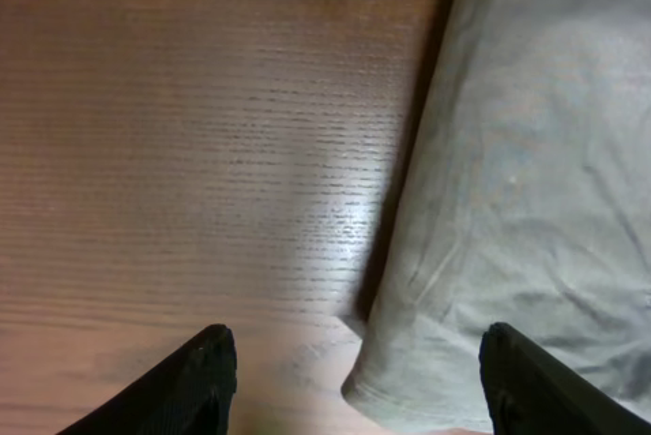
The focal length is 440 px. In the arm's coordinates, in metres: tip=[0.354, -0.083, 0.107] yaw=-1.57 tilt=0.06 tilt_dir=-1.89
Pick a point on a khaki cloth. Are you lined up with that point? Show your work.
Khaki cloth: pixel (602, 149)
Where the gripper would land: (344, 146)
Error right in the picture ≈ 0.120 m
Error up in the picture ≈ -0.002 m
Picture right, in the arm's axes = (cos(yaw), sin(yaw)) = (cos(-1.57), sin(-1.57)) = (0.001, -1.000)
Picture up, in the arm's axes = (-sin(yaw), cos(yaw)) = (1.000, 0.001)
Move = error right * picture right + error up * picture up = 0.120 * (0.001, -1.000) + (-0.002) * (1.000, 0.001) = (-0.002, -0.120) m
Target = tip + move = (0.354, -0.083) + (-0.002, -0.120) = (0.352, -0.203) m
Length of the move = sqrt((-0.002)^2 + (-0.120)^2) = 0.120 m
Lined up (within 0.02 m)? 0.120 >= 0.02, so no
